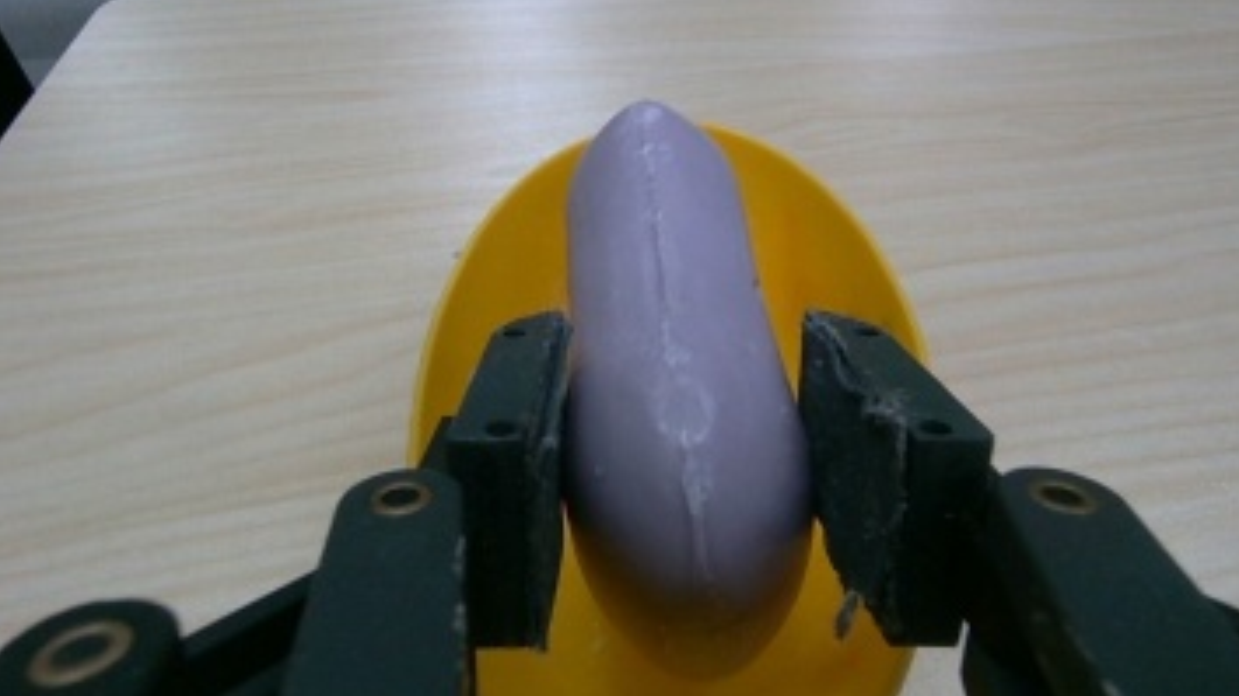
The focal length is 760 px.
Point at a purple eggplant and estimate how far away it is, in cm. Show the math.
Pixel: (677, 372)
Endpoints: (575, 358), (778, 358)
Span in the image = 778 − 575 = 203 px
Actual span ≈ 2.4 cm
Distance = focal length × actual span / span in the image = 760 × 2.4 / 203 = 9.0 cm
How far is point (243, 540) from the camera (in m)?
0.15
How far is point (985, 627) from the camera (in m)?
0.07
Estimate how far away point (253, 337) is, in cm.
18.4
